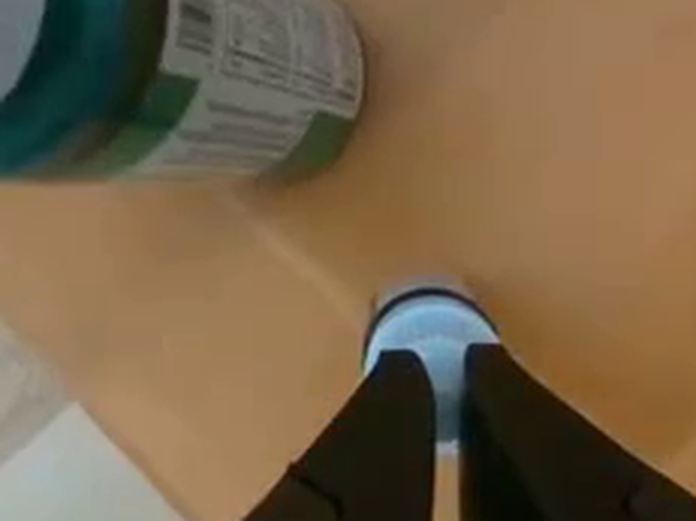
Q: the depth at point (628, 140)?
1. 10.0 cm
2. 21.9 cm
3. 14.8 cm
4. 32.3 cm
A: 3. 14.8 cm
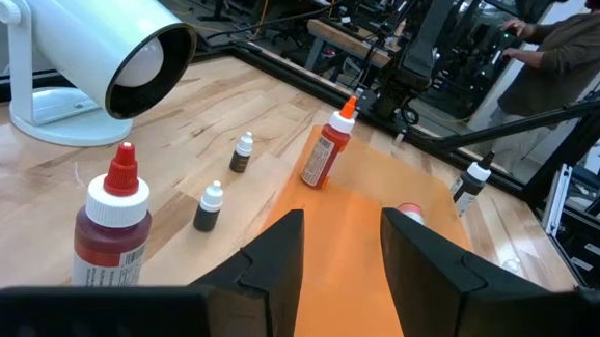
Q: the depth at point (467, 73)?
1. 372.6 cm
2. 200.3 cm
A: 1. 372.6 cm
